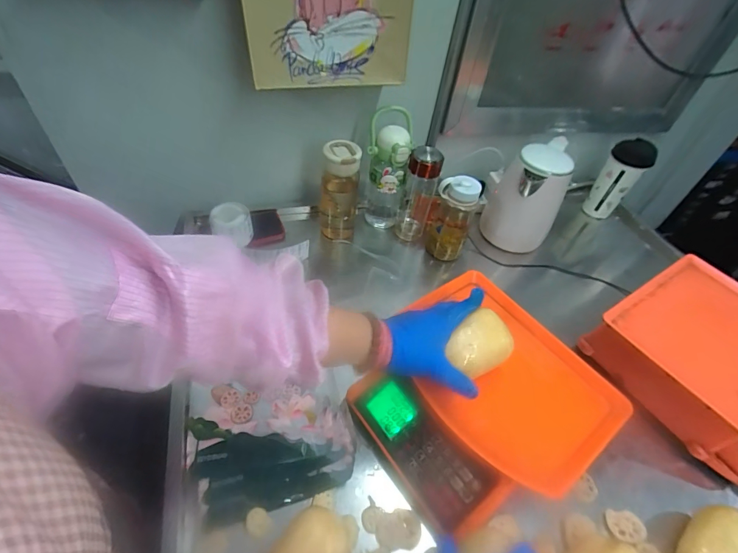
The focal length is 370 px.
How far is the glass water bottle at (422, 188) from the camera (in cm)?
79.4
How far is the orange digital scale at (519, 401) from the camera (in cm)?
53.4
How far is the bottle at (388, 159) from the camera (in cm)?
79.2
